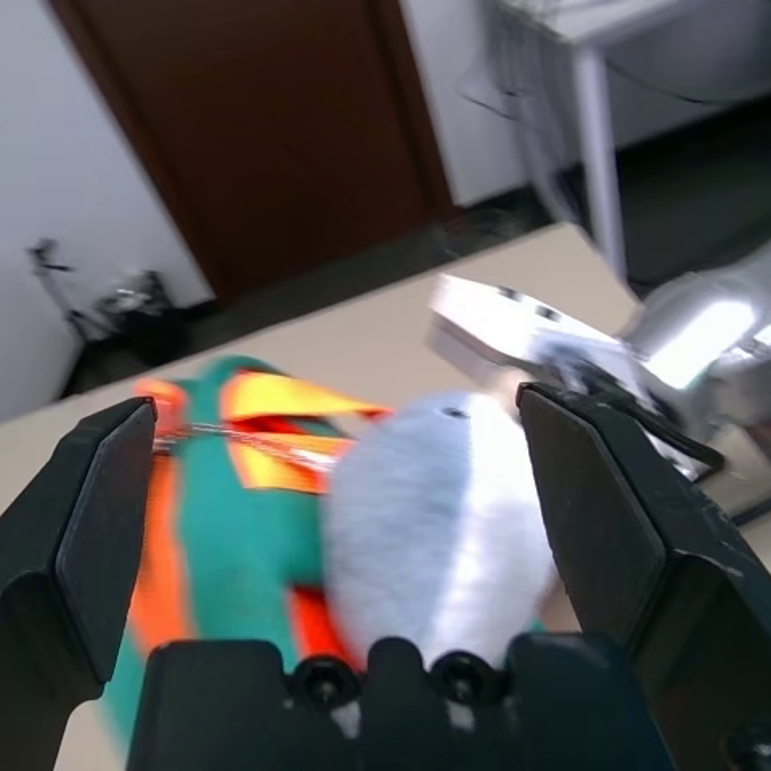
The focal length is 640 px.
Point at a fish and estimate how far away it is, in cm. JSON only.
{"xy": [450, 516], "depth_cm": 16.0}
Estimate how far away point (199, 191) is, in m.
2.185
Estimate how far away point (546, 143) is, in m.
1.900
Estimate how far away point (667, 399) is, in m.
0.245
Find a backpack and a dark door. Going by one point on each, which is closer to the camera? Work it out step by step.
Backpack: at (219, 545), depth ≈ 18.2 cm
Dark door: at (259, 130), depth ≈ 206.3 cm
Comparison: 18.2 < 206.3
Closer: backpack
